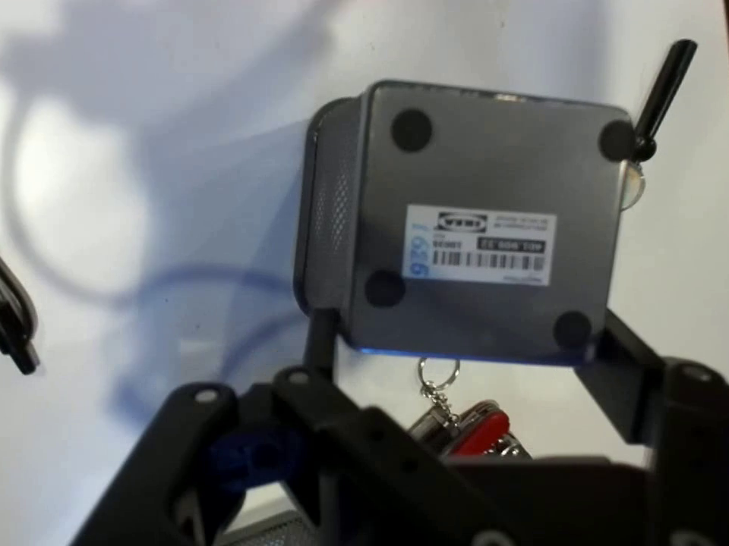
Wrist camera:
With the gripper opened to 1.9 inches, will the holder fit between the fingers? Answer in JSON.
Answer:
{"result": false}
